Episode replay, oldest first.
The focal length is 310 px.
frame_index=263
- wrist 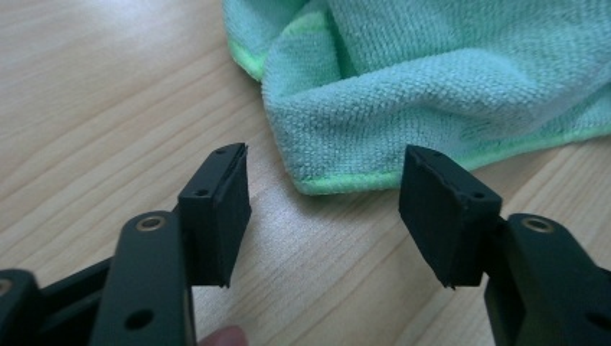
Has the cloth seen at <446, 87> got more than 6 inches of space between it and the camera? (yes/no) no
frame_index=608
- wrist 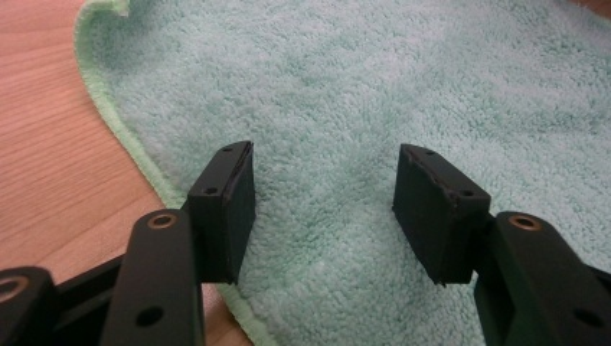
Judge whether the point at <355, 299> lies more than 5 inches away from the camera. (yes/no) no
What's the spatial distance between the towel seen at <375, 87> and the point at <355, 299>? 3.2 inches
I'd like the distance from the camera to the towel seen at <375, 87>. 5.0 inches
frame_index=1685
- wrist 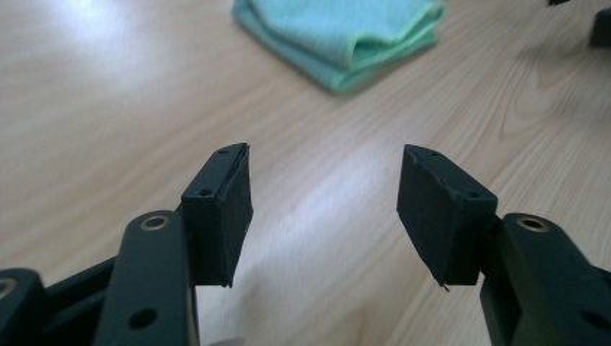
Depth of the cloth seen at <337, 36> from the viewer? 7.3 inches
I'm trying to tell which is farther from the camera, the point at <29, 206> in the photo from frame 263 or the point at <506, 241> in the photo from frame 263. the point at <29, 206> in the photo from frame 263
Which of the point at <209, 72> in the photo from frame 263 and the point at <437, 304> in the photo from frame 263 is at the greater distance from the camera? the point at <209, 72> in the photo from frame 263
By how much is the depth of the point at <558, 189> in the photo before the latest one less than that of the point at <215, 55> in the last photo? 4.0 inches
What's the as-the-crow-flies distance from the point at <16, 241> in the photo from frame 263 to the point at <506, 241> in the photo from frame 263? 5.9 inches
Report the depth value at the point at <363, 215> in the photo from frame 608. 3.9 inches
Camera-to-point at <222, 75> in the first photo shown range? 5.8 inches
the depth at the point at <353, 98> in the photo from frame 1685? 7.8 inches
